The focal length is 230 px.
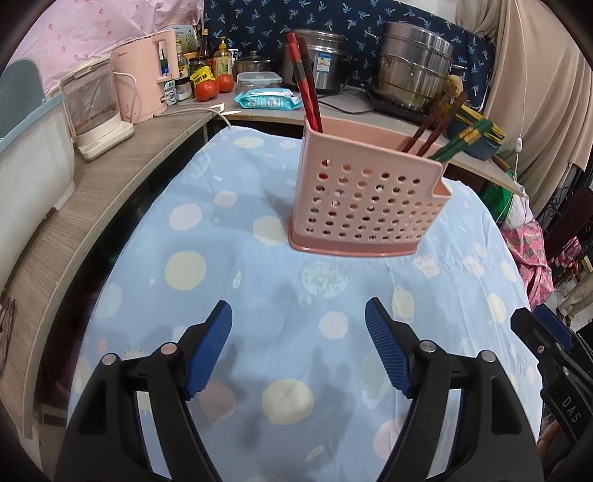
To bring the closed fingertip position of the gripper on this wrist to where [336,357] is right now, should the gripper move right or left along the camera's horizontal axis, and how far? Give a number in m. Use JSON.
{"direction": "right", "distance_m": 0.038}

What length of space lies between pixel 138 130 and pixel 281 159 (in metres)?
0.37

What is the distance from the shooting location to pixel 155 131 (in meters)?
0.39

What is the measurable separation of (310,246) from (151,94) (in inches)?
22.34

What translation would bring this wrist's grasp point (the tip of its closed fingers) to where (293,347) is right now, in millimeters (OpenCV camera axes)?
(-3, 69, 72)

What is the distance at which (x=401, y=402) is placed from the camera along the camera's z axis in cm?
16.9

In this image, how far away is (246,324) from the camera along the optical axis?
0.696ft

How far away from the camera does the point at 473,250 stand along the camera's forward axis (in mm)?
320

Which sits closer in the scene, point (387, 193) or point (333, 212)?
point (387, 193)

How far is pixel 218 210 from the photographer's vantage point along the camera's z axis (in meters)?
0.30

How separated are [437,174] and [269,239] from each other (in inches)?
8.14

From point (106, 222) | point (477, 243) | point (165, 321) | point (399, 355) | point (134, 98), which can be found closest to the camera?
point (399, 355)

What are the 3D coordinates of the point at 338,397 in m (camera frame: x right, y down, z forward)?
(0.038, 0.147, 0.174)

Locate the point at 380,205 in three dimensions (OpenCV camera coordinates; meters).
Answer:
(0.086, -0.036, 0.223)

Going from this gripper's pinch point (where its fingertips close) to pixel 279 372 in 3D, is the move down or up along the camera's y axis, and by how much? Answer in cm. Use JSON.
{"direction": "down", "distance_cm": 8.7}

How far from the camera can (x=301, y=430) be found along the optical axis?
151mm

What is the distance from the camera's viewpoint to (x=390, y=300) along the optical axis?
0.796 feet

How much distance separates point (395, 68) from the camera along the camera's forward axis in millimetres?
539

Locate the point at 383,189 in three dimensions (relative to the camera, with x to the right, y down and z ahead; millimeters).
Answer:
(84, -50, 209)

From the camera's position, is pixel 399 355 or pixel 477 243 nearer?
pixel 399 355

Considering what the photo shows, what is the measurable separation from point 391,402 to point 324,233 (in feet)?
0.66

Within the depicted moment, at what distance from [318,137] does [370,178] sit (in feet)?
0.20

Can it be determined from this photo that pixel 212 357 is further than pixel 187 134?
No

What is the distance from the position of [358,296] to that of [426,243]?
161 millimetres

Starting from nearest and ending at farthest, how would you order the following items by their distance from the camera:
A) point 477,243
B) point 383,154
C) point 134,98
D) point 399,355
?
point 399,355 < point 383,154 < point 477,243 < point 134,98

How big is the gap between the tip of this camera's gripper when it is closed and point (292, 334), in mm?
99

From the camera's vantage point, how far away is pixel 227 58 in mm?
708
